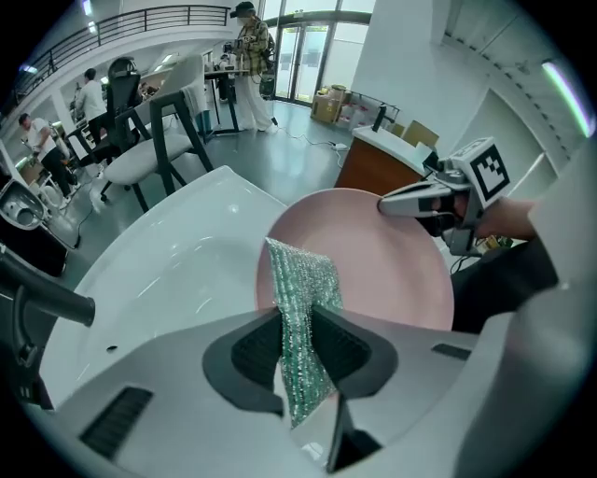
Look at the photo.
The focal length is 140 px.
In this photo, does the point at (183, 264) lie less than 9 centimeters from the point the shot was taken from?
No
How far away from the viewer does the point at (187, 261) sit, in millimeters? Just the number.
152
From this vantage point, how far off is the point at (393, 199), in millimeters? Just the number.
171
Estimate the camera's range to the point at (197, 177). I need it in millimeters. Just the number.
904
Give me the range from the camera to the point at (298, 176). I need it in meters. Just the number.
1.084
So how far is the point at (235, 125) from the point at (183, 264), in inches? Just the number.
75.9
